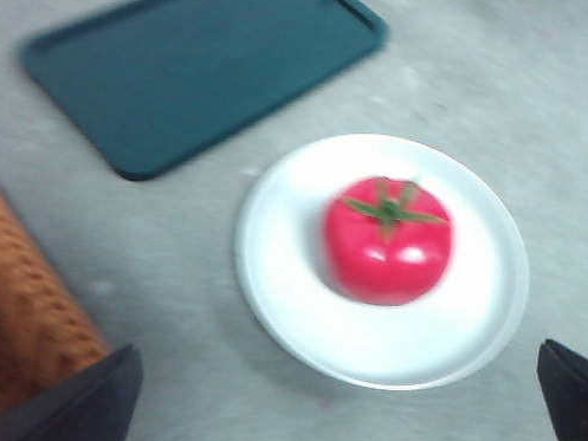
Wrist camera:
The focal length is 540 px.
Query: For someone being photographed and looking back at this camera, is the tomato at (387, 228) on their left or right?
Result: Left.
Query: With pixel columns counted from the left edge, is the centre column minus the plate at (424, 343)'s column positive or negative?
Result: Negative.
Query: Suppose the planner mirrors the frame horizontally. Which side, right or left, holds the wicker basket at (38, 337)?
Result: Right.
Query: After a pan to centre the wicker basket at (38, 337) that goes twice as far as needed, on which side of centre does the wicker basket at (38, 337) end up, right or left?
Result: Right.
